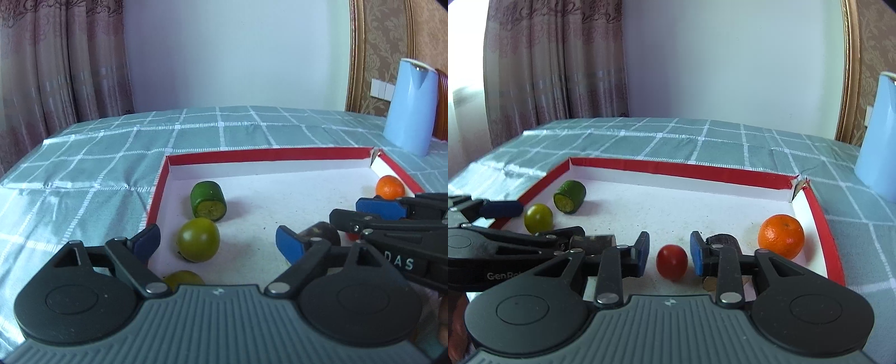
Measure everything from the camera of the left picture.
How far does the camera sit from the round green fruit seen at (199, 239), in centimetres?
about 15cm
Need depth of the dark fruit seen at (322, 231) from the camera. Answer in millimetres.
about 128mm
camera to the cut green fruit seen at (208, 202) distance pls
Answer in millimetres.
about 185mm
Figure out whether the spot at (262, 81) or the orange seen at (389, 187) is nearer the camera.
the orange seen at (389, 187)
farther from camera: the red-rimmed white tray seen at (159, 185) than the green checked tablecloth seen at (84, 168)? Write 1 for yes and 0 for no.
0
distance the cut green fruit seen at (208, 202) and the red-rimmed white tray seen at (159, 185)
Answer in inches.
about 2in
